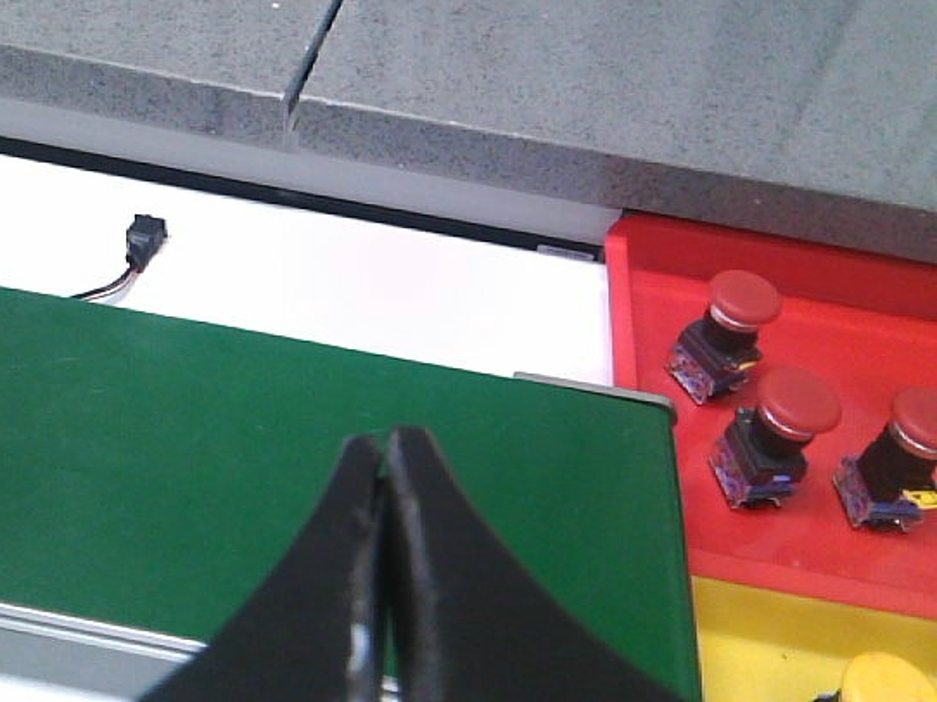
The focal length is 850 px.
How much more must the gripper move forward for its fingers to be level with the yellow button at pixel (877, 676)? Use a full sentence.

The forward distance from the fingertips along the tool axis to the yellow button at pixel (877, 676) is 15 centimetres.

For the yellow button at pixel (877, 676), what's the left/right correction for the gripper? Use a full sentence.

Measured left/right from the fingertips, the yellow button at pixel (877, 676) sits 18 centimetres to the right.

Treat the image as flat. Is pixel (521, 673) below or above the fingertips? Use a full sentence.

In the image, pixel (521, 673) is below the fingertips.

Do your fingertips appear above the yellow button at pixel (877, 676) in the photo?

Yes.

